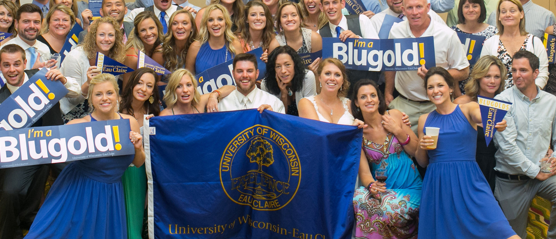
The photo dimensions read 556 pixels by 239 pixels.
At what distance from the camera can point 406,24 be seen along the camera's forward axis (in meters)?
5.39

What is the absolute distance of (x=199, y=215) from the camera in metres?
4.67

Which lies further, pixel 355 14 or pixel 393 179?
pixel 355 14

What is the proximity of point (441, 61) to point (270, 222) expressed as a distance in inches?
72.7

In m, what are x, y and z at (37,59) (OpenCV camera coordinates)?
(-1.85, -0.46, 5.14)

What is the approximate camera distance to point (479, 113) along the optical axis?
4557mm

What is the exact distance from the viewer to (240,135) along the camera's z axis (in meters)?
4.63

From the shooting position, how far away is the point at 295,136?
14.9 feet

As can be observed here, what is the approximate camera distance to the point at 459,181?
4.44m

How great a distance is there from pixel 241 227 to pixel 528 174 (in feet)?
6.48

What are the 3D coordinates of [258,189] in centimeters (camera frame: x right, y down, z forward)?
(-14, 48, 468)

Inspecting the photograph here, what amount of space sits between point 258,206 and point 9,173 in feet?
5.53

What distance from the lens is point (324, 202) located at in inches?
179

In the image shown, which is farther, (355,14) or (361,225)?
(355,14)

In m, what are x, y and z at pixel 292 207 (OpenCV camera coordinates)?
(0.10, 0.59, 4.61)

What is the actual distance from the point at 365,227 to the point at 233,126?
3.65ft

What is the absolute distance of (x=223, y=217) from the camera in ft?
15.4

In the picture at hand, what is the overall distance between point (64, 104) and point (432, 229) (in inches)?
109

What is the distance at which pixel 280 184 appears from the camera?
4609 mm

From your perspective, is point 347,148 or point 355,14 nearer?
point 347,148

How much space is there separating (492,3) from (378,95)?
89.9 inches
